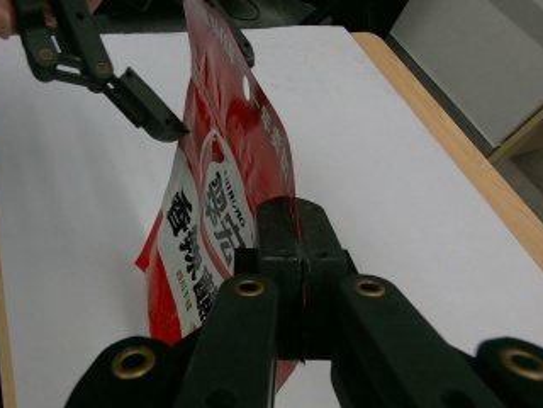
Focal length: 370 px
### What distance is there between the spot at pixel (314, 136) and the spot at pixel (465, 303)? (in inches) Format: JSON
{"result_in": 9.3}

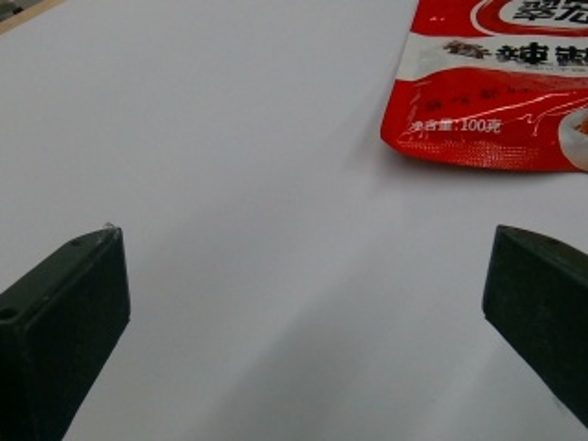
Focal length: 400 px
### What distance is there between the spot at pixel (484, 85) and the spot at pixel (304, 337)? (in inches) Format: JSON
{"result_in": 5.6}

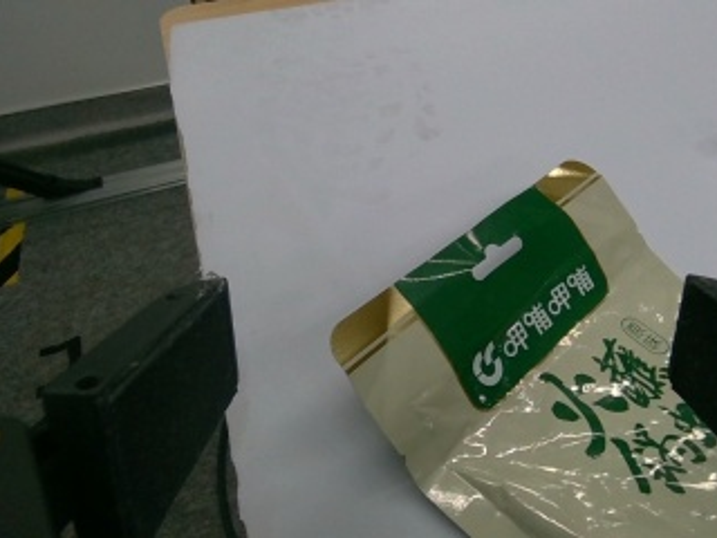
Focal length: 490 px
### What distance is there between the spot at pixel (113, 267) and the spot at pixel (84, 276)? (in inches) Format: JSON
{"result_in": 2.3}

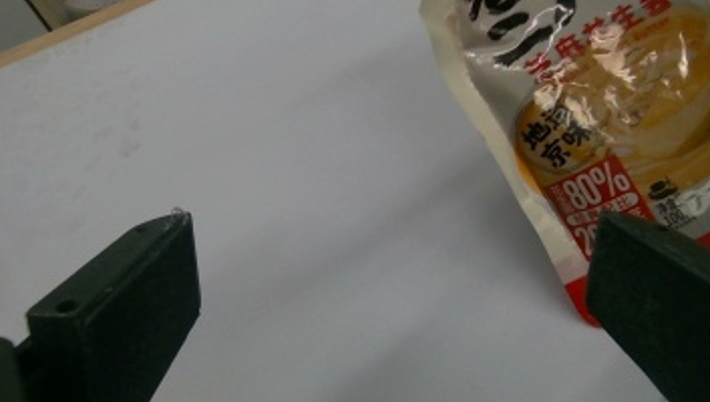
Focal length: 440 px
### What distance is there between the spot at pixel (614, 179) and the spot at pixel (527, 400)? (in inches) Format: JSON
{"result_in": 3.0}

